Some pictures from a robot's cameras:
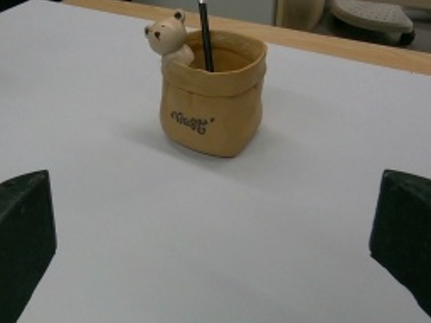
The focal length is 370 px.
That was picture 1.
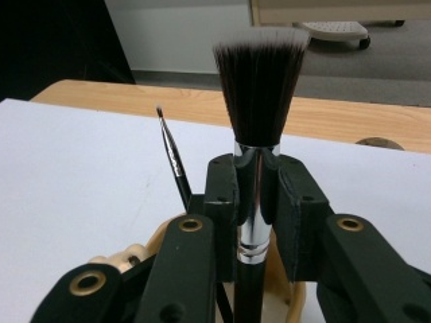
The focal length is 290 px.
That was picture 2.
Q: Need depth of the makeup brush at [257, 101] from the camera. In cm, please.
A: 7.9 cm
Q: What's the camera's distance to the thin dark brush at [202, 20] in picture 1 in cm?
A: 29.2 cm
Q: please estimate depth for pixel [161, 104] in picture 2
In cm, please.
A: 42.0 cm
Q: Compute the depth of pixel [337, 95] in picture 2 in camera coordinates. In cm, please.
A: 133.7 cm
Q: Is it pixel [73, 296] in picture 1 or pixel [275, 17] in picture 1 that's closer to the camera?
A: pixel [73, 296] in picture 1
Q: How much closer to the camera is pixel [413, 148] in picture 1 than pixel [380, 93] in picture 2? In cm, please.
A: 98.5 cm
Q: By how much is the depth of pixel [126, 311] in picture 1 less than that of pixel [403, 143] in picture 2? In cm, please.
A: 7.8 cm
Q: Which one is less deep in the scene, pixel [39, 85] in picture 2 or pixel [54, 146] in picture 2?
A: pixel [54, 146] in picture 2
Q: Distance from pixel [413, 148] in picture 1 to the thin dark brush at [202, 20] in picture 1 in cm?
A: 19.3 cm
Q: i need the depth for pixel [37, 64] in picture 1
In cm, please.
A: 43.1 cm
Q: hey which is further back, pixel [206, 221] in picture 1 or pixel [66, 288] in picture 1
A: pixel [206, 221] in picture 1
